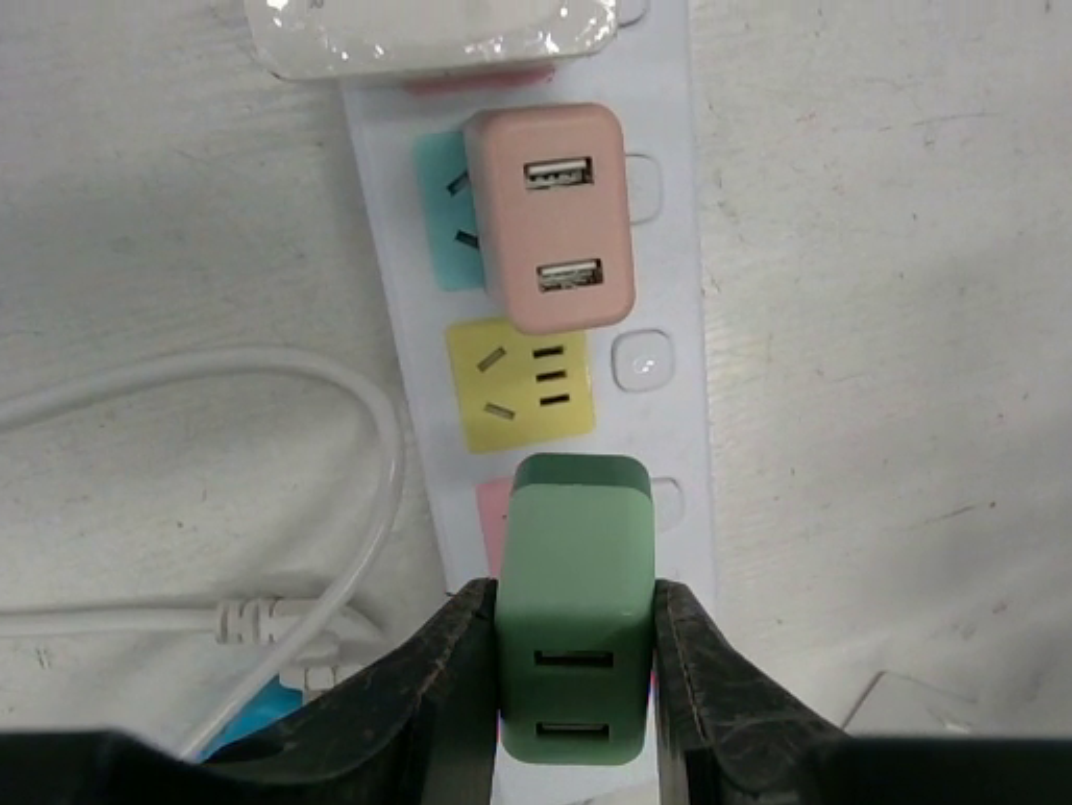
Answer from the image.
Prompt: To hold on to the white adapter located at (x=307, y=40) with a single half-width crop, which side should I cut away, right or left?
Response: right

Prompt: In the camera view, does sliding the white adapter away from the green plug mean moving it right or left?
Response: left

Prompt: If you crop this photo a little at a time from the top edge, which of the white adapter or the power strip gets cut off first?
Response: the white adapter

